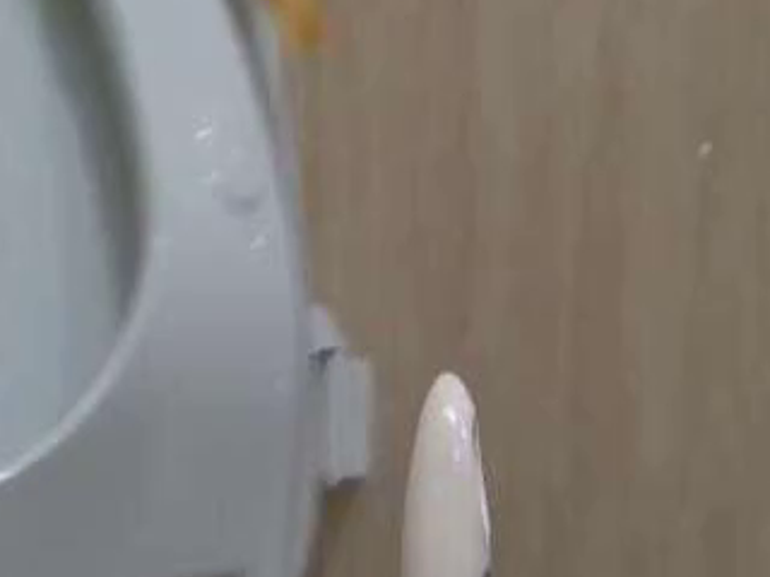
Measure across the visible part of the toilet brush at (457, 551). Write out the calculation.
Actual size ≈ 2.2 cm
Edge pixels: (403, 548), (492, 554)
Size in pixels = √((492 - 403)² + (554 - 548)²) = 89 px
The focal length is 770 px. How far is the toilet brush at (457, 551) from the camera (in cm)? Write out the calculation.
Depth = focal length · actual size / size in pixels = 770 · 2.2 / 89 = 19.0 cm
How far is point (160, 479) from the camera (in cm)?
35.7
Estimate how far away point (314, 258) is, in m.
0.840
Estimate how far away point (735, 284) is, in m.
0.547
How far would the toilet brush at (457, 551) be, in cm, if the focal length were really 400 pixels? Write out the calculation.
Depth = focal length · actual size / size in pixels = 400 · 2.2 / 89 = 9.9 cm
